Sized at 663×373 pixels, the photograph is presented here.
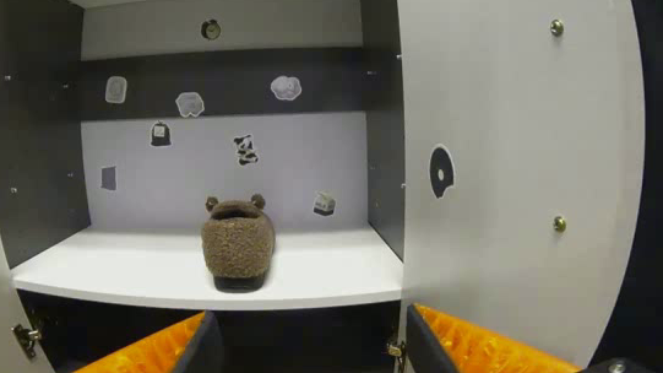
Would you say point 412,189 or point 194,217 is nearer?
point 412,189

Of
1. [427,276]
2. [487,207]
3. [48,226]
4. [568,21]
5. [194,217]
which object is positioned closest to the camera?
[568,21]

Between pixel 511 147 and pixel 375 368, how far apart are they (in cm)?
47.9

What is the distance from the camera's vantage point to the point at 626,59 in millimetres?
111

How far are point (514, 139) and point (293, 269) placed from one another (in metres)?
0.361

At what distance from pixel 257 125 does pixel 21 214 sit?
1.368ft

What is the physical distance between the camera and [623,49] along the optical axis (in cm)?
11.2

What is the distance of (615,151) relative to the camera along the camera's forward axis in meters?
0.126

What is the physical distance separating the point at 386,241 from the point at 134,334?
47.0cm

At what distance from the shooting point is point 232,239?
16.10 inches

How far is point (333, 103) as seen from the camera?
65.7 cm

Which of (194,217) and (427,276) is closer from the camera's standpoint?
(427,276)

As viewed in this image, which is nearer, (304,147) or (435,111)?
(435,111)

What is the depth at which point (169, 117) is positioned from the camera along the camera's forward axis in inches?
24.58

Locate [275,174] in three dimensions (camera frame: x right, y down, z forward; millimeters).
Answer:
(-97, -22, 668)

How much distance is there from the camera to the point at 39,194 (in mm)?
468

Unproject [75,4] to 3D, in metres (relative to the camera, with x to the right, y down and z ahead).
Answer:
(-0.459, -0.353, 0.515)

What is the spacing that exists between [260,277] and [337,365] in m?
0.245

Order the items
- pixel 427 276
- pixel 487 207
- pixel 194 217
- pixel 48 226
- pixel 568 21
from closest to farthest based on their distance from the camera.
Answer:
pixel 568 21
pixel 487 207
pixel 427 276
pixel 48 226
pixel 194 217

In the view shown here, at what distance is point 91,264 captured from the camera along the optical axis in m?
0.458

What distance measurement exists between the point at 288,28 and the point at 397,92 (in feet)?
0.940

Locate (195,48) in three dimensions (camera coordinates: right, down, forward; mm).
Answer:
(-236, -266, 607)

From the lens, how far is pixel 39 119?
0.462 meters
